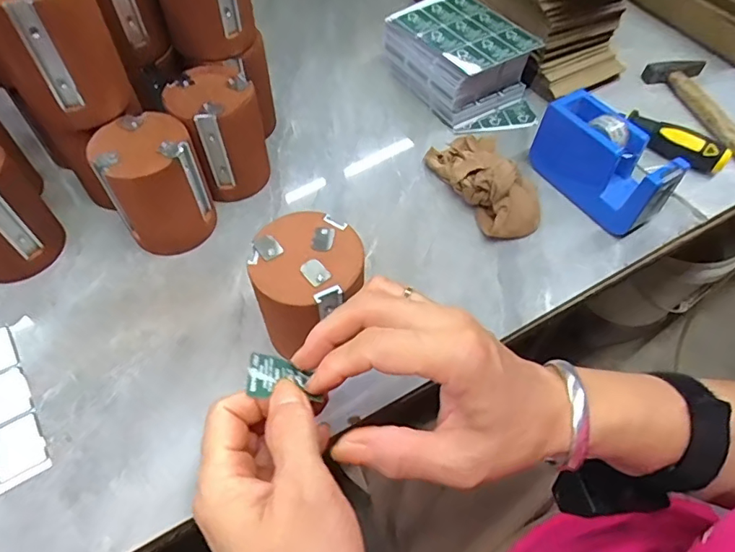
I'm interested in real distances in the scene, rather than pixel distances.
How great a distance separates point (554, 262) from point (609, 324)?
2.608 ft

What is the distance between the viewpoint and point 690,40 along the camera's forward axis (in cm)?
64.6

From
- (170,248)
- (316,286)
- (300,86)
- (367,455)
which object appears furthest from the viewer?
(300,86)

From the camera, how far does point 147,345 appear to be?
408 mm

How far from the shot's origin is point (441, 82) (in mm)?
539

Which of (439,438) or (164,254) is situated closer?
(439,438)

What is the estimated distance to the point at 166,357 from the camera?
40.2 cm

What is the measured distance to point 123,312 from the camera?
42.4cm

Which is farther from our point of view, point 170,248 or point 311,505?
point 170,248

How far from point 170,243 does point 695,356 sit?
1.363 m

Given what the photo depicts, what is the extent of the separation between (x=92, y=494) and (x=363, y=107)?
46.0 centimetres

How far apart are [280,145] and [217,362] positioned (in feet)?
0.842

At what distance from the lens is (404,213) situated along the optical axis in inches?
19.47

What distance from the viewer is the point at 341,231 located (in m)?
0.350

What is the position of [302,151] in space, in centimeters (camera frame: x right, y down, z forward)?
(-7.1, -13.5, 53.6)

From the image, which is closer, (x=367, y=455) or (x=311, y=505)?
(x=311, y=505)

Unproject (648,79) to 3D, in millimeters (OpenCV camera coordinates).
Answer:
(343, -240, 602)

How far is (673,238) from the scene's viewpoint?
0.477 meters

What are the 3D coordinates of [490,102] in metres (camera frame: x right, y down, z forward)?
(0.140, -0.197, 0.562)

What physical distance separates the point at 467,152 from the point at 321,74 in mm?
234

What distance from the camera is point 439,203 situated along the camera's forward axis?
1.630ft

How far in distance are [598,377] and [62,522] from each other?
0.359 m

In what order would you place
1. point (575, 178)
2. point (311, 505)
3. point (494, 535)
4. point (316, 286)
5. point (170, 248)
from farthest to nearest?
point (575, 178), point (170, 248), point (494, 535), point (316, 286), point (311, 505)
